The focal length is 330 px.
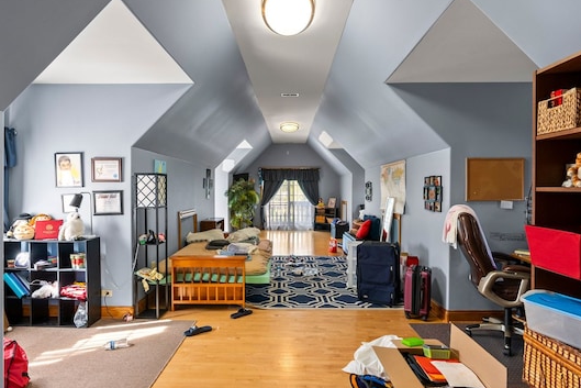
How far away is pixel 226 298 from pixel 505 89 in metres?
3.80

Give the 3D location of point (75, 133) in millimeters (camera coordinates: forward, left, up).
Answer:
(3534, 2395, 672)

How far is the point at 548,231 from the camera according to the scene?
4.35 feet

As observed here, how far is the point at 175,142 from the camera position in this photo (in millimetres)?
4521

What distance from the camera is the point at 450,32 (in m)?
2.18

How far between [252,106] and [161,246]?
2.71 metres

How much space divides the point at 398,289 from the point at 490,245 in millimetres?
1217

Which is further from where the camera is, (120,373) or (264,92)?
(264,92)

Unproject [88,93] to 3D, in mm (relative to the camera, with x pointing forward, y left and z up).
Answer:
(3469, 2207, 1090)

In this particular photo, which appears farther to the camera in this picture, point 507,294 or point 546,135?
point 507,294

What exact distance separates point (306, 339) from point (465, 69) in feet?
9.40

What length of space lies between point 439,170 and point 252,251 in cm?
262

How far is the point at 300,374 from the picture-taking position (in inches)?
102

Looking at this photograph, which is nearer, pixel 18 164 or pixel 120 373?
pixel 120 373

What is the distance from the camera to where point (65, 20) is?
64.2 inches

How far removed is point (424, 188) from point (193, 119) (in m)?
3.13

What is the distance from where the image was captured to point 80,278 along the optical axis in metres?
3.54

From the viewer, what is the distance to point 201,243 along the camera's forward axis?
17.3ft

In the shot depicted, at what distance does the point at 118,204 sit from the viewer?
3592 millimetres

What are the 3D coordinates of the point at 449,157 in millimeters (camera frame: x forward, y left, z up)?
(3584, -1719, 394)

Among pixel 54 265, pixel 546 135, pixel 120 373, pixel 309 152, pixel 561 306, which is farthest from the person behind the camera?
pixel 309 152

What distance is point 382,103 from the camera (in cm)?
380

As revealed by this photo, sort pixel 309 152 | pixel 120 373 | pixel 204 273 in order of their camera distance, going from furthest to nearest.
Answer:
pixel 309 152 > pixel 204 273 > pixel 120 373
